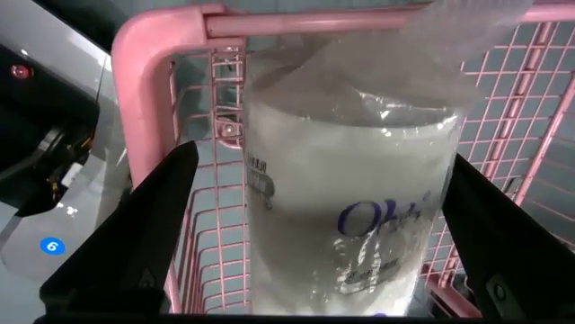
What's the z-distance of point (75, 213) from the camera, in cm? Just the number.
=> 63.1
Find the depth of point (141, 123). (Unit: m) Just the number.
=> 0.121
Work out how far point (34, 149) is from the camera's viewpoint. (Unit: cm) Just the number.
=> 57.8
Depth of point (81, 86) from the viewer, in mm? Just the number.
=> 528
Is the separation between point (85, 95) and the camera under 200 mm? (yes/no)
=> No.
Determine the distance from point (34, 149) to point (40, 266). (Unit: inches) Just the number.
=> 11.7
